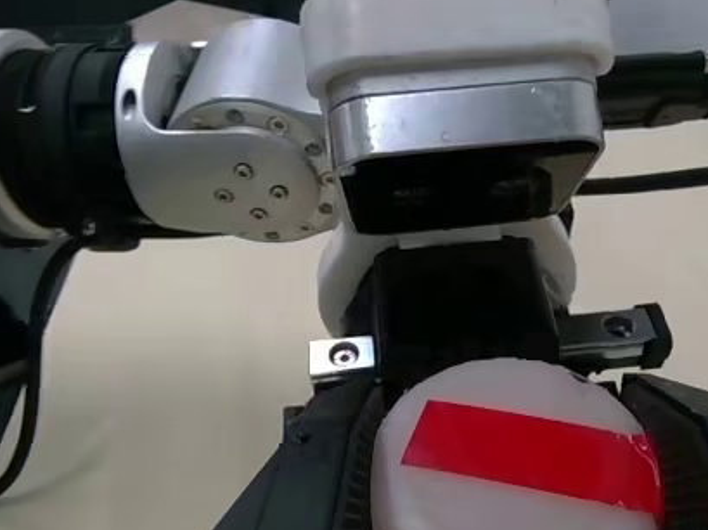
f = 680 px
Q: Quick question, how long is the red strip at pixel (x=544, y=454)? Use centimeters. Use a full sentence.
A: The estimate for the length of the red strip at pixel (x=544, y=454) is 3.1 centimeters.
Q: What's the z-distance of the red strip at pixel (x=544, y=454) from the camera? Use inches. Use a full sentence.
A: The camera is separated from the red strip at pixel (x=544, y=454) by 3.3 inches.
